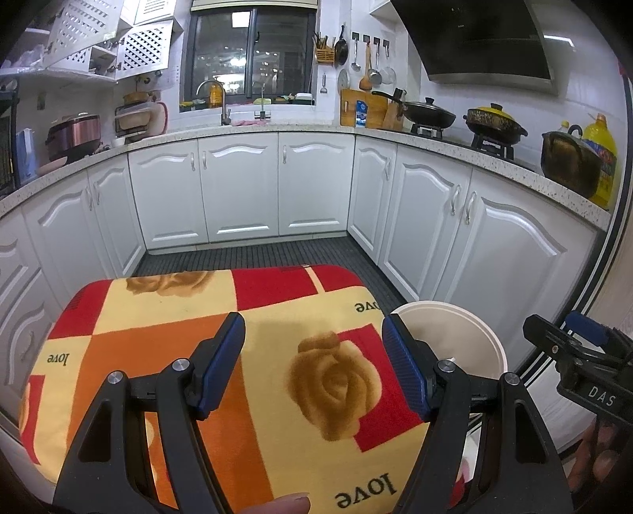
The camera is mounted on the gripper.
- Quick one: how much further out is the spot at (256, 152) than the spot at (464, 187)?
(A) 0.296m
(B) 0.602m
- B
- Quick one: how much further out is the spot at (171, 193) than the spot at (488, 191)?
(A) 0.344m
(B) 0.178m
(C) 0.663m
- C
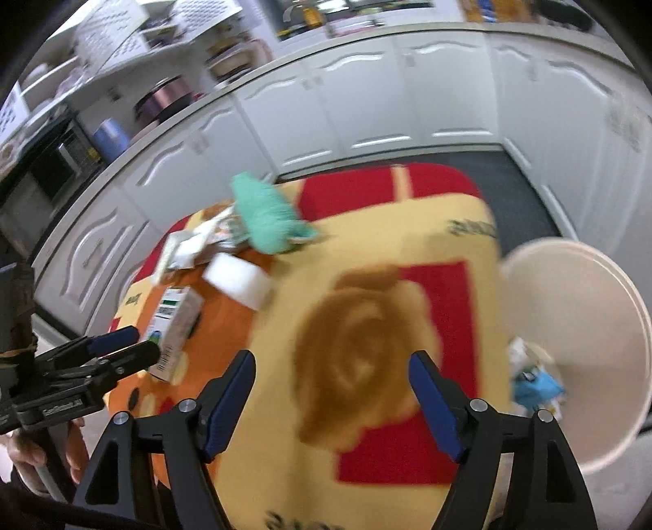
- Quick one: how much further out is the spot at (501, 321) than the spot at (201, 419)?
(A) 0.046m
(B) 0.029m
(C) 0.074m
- C
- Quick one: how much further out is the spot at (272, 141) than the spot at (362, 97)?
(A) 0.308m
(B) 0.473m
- A
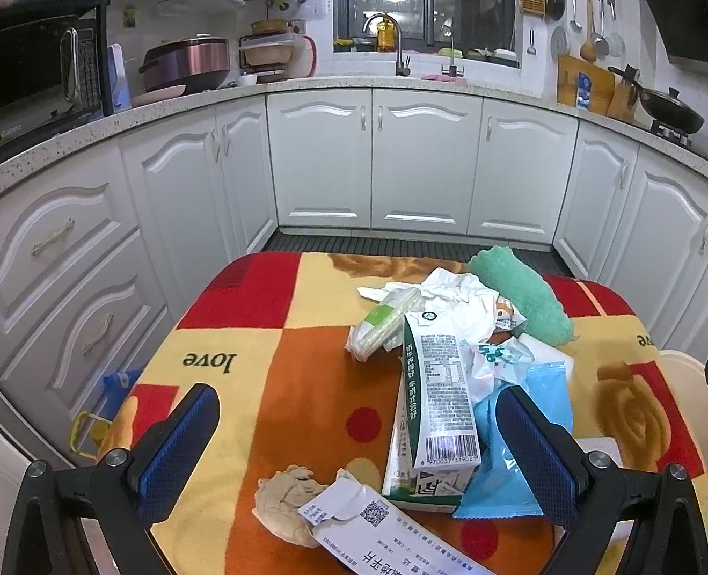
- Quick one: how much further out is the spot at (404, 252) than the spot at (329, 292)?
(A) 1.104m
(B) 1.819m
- A
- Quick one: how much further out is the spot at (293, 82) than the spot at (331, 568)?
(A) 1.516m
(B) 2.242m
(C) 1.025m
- C
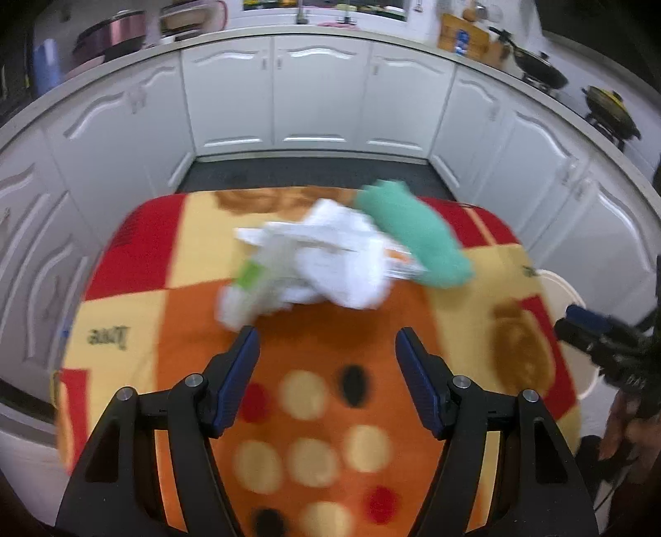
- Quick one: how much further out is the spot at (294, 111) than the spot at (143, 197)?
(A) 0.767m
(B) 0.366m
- B
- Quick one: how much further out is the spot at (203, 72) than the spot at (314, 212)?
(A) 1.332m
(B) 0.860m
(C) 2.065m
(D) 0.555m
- D
